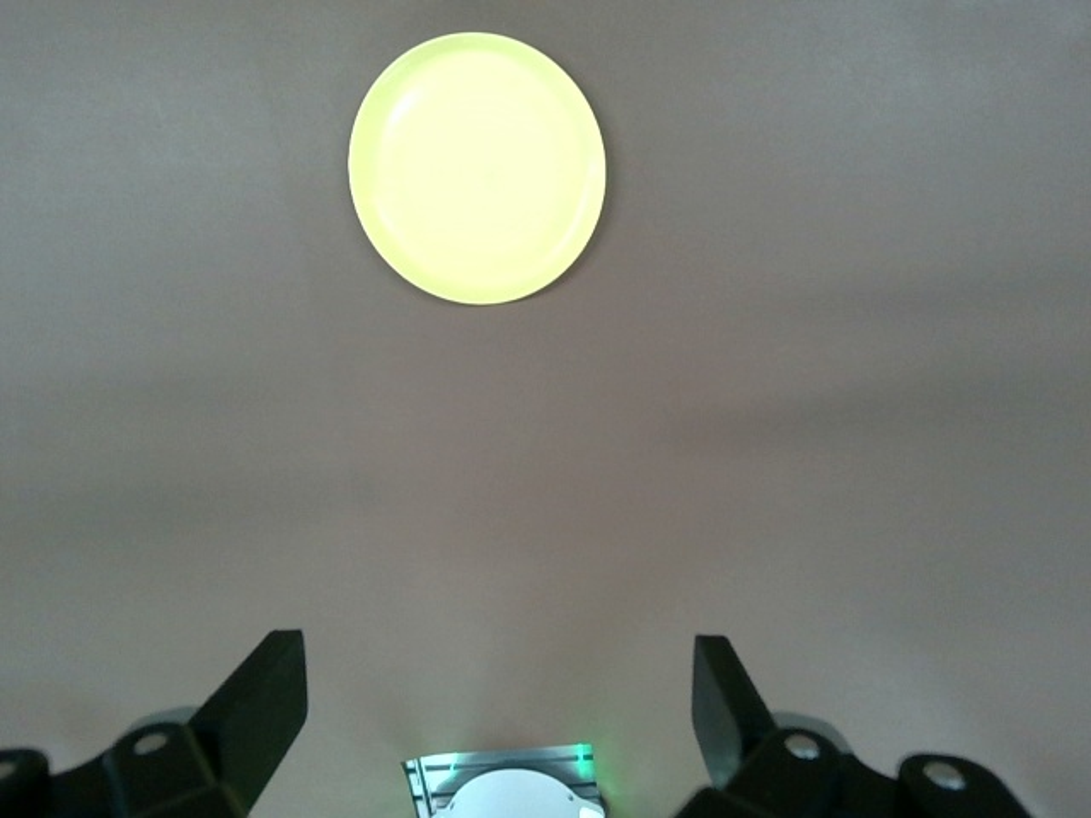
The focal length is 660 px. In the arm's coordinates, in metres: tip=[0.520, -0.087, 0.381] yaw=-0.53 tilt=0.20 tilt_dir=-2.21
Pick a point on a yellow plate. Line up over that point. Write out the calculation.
Yellow plate: pixel (474, 145)
Going straight down, the gripper lands at: (540, 340)
Error right in the image ≈ -0.045 m
Error up in the image ≈ 0.146 m
Image right, in the arm's axes = (cos(yaw), sin(yaw)) = (cos(-0.53), sin(-0.53)) = (0.863, -0.506)
Image up, in the arm's axes = (-sin(yaw), cos(yaw)) = (0.506, 0.863)
Move = error right · image right + error up · image up = -0.045 · (0.863, -0.506) + 0.146 · (0.506, 0.863) = (0.035, 0.149) m
New position = tip + move = (0.520, -0.087) + (0.035, 0.149) = (0.555, 0.062) m
Distance to move = √(0.035² + 0.149²) = 0.153 m
Already lined up (within 0.02 m)? 0.153 ≥ 0.02, so no
